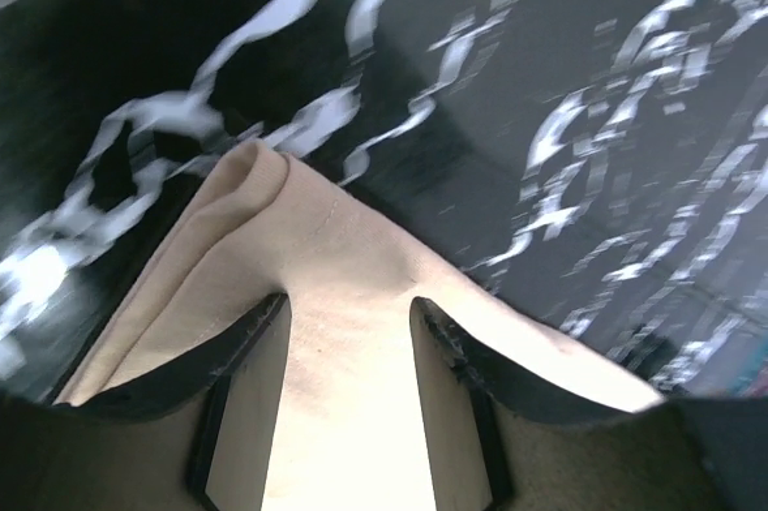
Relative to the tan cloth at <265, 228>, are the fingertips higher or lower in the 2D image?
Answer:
lower
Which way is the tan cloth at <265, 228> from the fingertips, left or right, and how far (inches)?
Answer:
0.8 inches left
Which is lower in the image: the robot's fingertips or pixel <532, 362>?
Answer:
pixel <532, 362>
